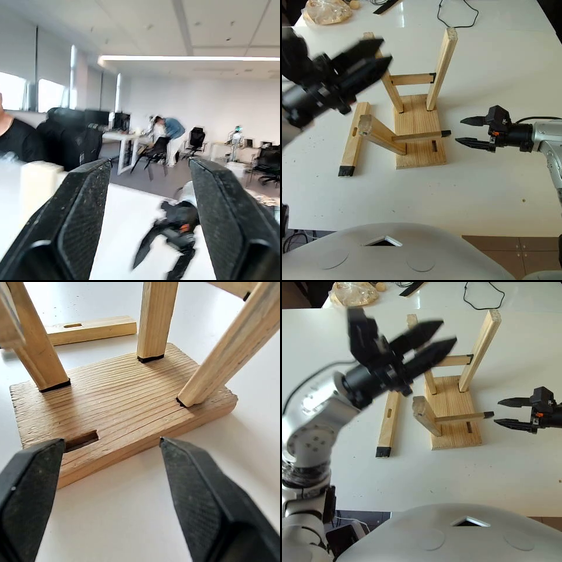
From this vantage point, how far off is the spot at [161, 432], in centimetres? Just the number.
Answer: 17.3
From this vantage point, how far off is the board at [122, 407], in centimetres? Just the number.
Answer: 18.6
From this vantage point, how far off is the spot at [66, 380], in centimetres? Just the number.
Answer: 19.4
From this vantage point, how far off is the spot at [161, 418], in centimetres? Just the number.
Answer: 18.2
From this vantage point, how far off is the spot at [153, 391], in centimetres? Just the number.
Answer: 20.6
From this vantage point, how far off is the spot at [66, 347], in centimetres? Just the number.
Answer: 28.8
